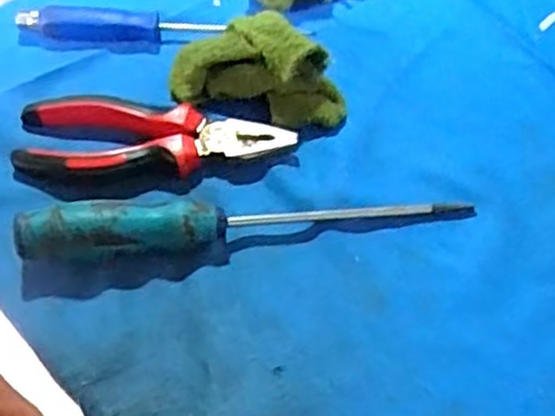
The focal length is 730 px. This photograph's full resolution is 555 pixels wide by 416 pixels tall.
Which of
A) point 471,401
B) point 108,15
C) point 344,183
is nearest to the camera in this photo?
point 471,401

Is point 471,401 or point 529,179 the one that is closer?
point 471,401

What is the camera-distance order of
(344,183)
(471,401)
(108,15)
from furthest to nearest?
(108,15) > (344,183) > (471,401)

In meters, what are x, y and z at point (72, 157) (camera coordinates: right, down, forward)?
(-0.115, -0.028, 0.413)

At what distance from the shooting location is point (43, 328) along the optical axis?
377 millimetres

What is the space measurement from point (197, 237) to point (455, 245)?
0.478 ft

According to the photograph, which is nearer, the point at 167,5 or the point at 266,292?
the point at 266,292

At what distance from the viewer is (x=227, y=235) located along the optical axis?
40.4 centimetres

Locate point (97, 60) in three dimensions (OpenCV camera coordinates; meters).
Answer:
(-0.116, -0.095, 0.474)

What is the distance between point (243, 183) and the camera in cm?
42.9

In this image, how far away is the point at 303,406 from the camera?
0.359 metres

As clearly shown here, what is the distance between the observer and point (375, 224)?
0.419 m

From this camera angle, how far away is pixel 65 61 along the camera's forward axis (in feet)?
1.548

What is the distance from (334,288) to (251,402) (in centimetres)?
7.9

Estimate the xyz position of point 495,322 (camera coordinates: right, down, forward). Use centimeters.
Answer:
(11.6, 6.1, 38.9)

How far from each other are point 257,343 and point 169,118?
0.473ft

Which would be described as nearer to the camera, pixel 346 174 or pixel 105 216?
pixel 105 216

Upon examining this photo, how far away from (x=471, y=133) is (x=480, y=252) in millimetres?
86

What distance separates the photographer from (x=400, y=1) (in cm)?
52.5

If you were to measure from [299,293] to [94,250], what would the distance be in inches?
4.35

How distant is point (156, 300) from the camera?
0.388 metres

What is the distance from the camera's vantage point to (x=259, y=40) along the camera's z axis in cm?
43.7

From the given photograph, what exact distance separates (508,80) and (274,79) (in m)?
0.161
